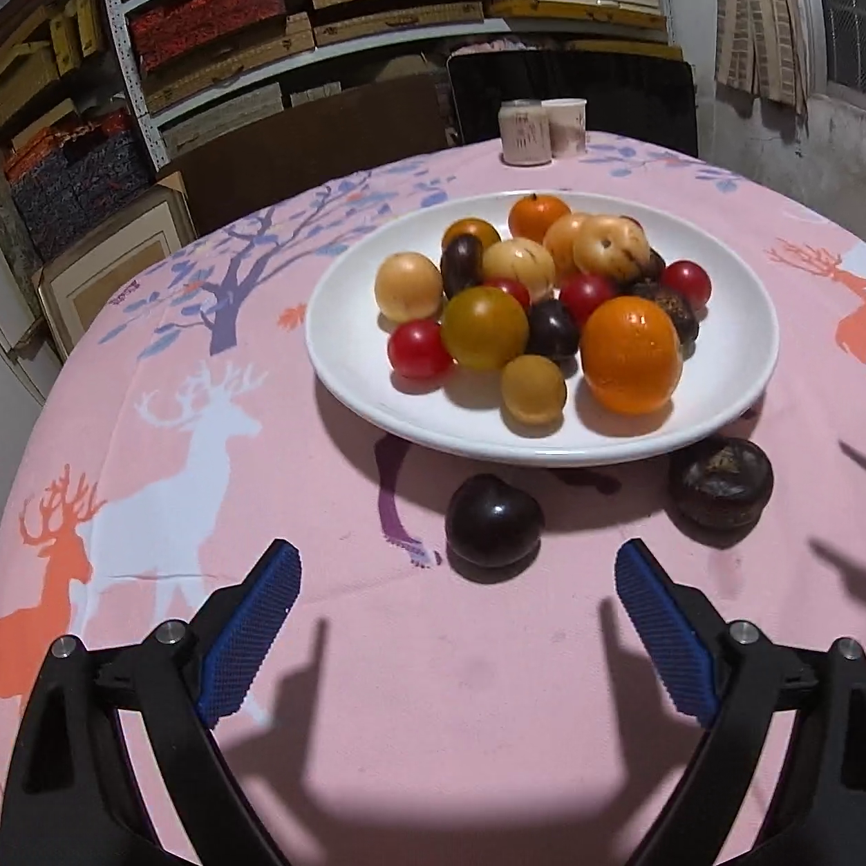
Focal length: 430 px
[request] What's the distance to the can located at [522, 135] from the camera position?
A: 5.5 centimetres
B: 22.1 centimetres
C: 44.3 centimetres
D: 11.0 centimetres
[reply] C
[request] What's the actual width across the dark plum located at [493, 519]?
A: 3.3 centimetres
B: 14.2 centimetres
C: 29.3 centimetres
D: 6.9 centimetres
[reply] A
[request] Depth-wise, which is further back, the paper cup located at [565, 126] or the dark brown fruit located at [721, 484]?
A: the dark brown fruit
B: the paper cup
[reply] B
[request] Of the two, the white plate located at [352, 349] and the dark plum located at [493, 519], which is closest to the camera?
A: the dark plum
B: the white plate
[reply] A
